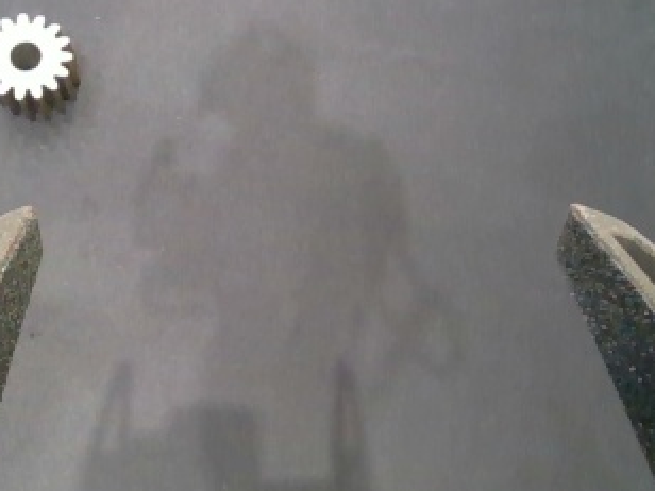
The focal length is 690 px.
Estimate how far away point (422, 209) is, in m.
0.346
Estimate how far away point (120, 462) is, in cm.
31.5
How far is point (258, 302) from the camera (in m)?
0.332
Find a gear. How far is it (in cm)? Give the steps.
Location: (26, 64)
Endpoints: (7, 18), (52, 109)
Size in pixels = √((52 − 7)² + (109 − 18)²) = 102 px
Actual size ≈ 4.5 cm
Depth = focal length × actual size / size in pixels = 690 × 4.5 / 102 = 30.4 cm
